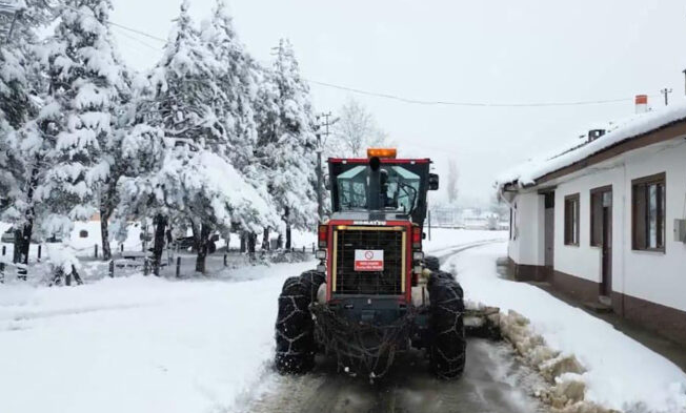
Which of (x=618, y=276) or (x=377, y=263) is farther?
(x=618, y=276)

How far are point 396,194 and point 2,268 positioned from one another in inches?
583

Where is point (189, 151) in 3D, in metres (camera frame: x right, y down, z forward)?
(-4.98, -1.78, 20.73)

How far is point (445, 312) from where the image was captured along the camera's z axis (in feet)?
23.5

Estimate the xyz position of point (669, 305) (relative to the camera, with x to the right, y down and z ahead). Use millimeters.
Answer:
(4861, 1471, 9128)

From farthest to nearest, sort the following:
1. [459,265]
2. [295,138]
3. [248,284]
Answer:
[295,138], [459,265], [248,284]

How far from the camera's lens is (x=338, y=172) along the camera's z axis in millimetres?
8567

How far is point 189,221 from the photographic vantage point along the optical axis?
21.3m

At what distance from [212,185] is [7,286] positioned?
6228 mm

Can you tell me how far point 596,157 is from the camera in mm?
10486

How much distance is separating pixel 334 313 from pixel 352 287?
406 millimetres

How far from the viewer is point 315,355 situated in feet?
27.7

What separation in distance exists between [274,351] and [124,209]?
13.7 m

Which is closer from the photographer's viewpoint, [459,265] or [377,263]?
[377,263]

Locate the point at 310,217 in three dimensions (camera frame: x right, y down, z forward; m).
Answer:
(-1.58, 0.52, 31.15)

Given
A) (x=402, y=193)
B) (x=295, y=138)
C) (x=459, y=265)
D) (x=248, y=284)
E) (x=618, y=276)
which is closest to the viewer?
(x=402, y=193)

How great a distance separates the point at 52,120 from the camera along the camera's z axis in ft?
68.2

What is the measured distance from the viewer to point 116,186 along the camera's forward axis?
21610mm

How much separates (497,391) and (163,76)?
16901mm

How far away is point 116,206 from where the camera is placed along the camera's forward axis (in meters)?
23.6

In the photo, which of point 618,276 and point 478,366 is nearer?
point 478,366

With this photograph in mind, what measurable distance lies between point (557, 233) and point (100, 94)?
14717 millimetres

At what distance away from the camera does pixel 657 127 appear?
754cm
